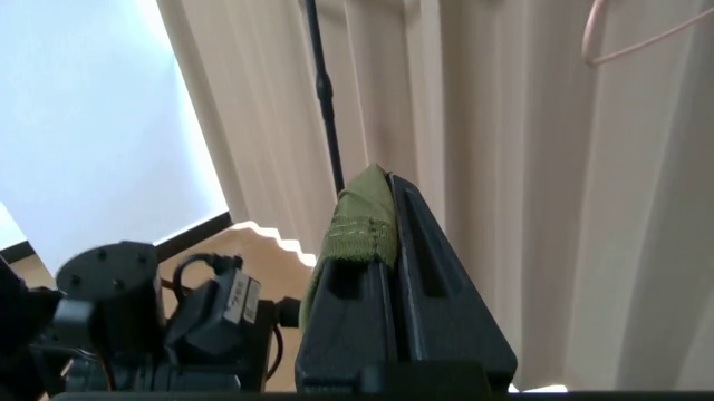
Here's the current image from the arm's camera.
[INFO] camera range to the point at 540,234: 27.5 in.
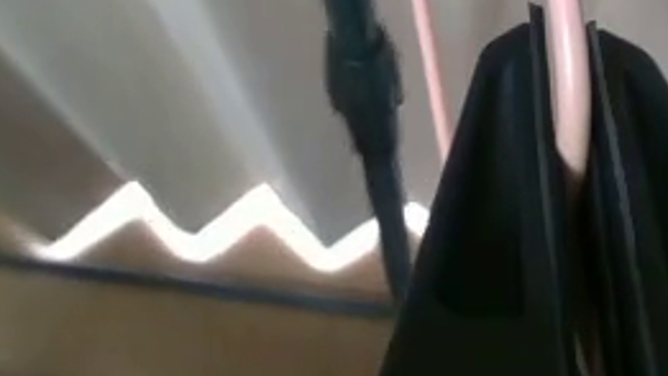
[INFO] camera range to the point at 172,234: 44.8 in.
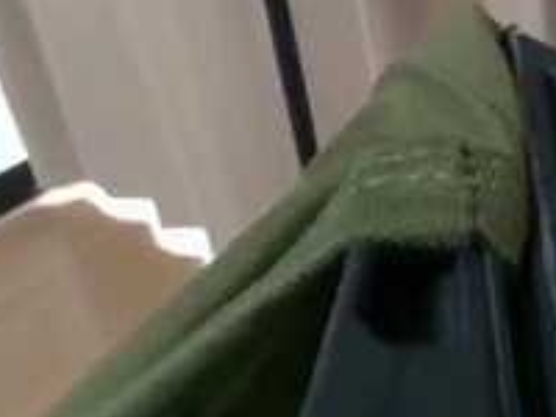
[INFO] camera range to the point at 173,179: 57.2 in.
